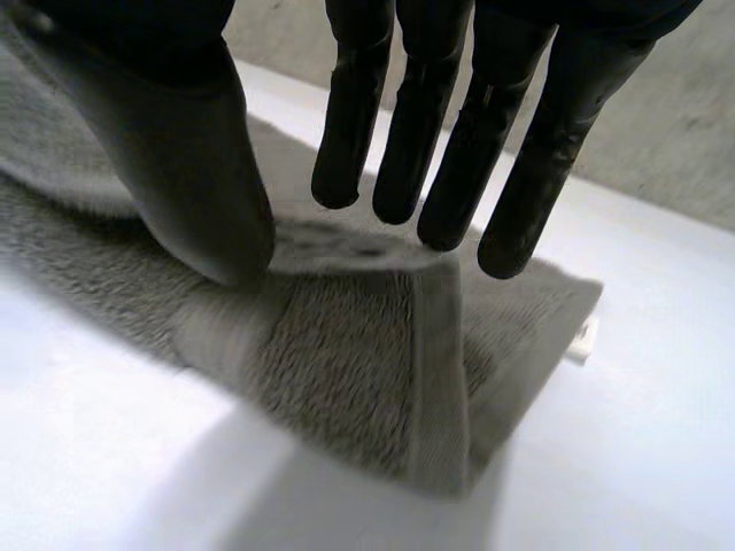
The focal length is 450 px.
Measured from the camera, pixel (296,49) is 73.7 centimetres away.
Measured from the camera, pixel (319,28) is 70.6 centimetres away.
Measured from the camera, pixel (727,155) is 54.9 centimetres away.
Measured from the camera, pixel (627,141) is 58.8 centimetres away.
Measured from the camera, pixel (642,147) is 58.3 centimetres away.
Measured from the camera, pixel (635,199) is 60.1 centimetres away.
